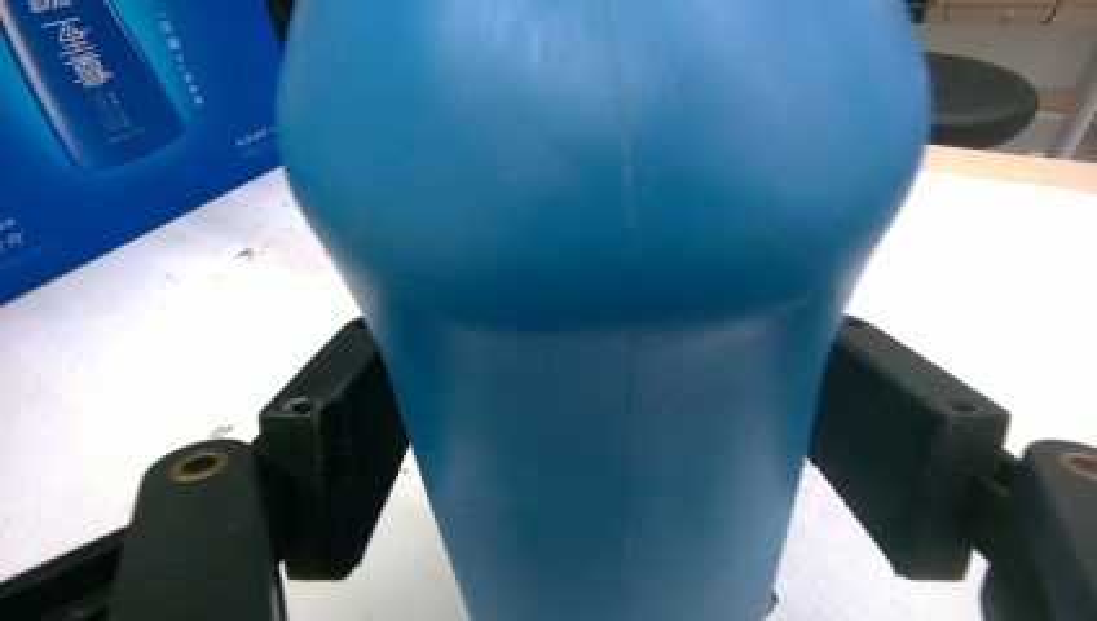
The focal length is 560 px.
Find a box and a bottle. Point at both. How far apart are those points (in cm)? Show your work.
Box: pixel (138, 78), depth ≈ 33.2 cm
Bottle: pixel (94, 81), depth ≈ 31.4 cm
Offset across the image ≈ 1.5 cm
Depth offset = 33.2 − 31.4 = 1.8 cm
Straight-line distance = √(offset across the image² + depth offset²) = √(1.5² + 1.8²) = 2.3 cm
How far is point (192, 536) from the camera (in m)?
0.05
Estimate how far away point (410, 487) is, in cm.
19.9
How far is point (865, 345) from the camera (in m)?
0.08
